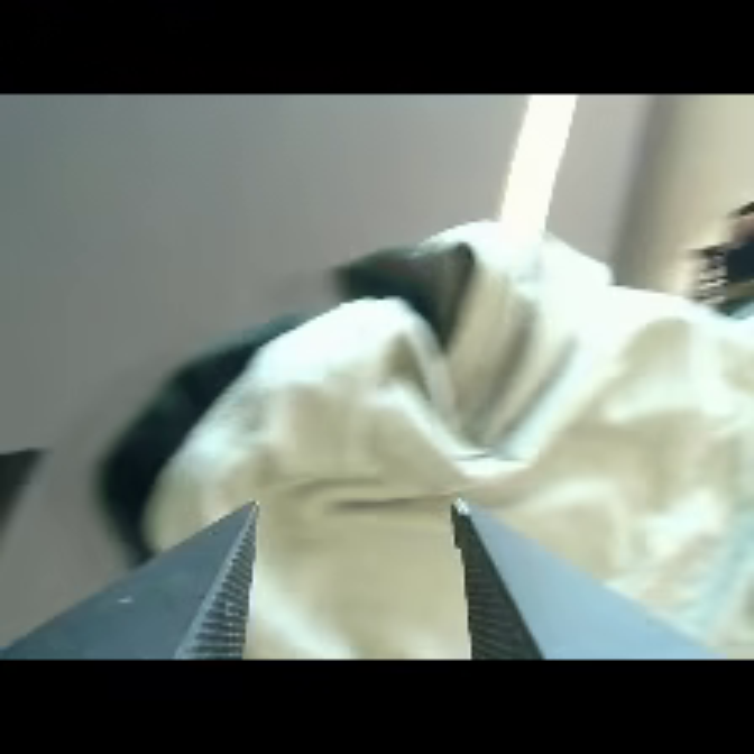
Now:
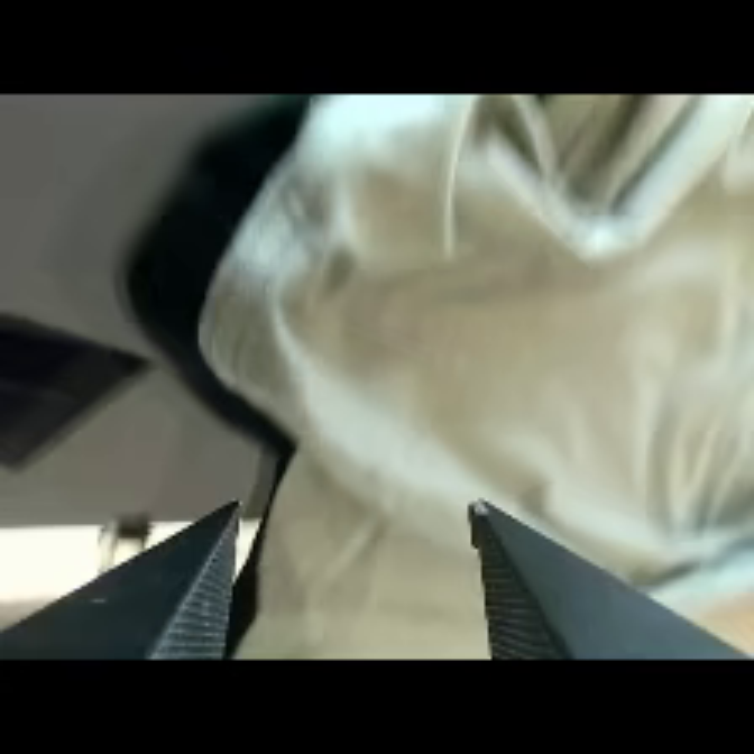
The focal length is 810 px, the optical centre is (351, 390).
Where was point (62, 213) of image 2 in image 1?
[67, 480]
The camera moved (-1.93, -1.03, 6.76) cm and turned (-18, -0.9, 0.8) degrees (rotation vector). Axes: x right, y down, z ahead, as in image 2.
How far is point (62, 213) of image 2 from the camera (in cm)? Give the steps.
Same point in image 1: (67, 480)
Lens distortion: small
Without the rotation = (67, 480) rotated by (18, 0.9, -0.8) degrees = (77, 227)
Parallax in x = 77 − 62 = 15 px
Pixels from centre = 77 − 351 = -274 px
Depth = (focal length × move right − pixels from centre × move ahead) ÷ parallax = (810 × (-1.93) − (-274) × 6.76) ÷ 15 = (-1563.3 − (-1852.24)) ÷ 15 = 288.94 ÷ 15 = 19.3 cm
